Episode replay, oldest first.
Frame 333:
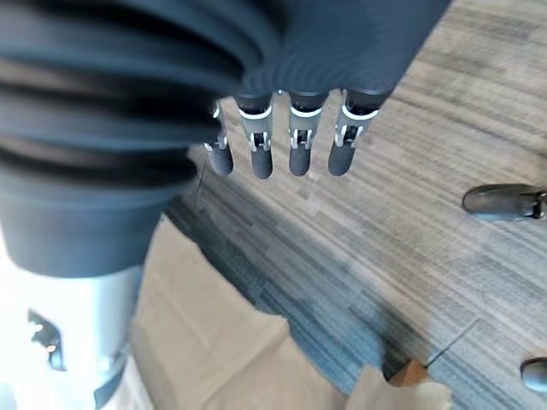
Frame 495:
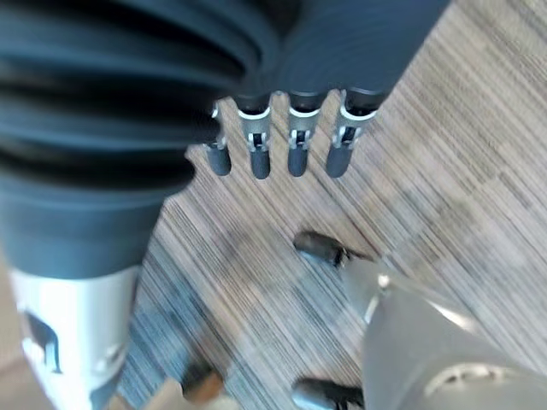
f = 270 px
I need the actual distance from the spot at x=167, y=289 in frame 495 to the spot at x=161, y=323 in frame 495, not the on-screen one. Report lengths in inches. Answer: 3.3 inches
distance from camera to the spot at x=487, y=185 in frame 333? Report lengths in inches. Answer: 21.3 inches
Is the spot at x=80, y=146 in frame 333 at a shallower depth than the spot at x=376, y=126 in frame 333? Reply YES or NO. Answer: YES
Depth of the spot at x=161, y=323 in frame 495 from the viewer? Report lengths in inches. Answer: 27.0 inches
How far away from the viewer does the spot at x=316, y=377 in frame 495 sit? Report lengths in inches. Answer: 25.3 inches
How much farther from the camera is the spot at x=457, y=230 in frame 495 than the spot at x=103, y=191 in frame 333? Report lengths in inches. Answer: 22.3 inches
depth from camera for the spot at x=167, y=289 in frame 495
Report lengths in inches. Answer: 27.2 inches
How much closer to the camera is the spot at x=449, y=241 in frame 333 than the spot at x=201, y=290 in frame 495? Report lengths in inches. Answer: 3.8 inches
